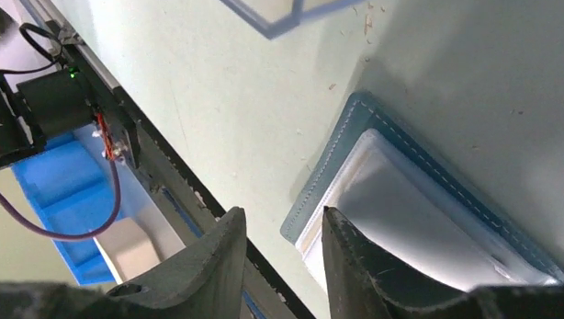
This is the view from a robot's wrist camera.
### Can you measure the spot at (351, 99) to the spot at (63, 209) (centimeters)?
60.5 cm

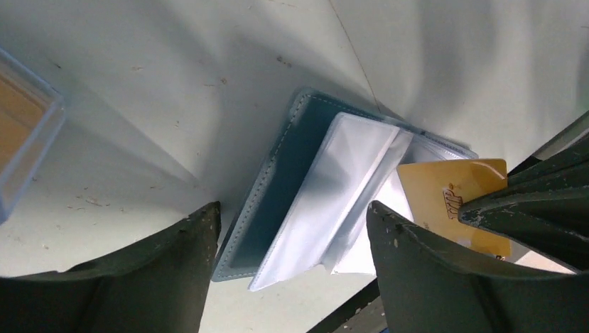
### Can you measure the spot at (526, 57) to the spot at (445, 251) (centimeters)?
16.6 cm

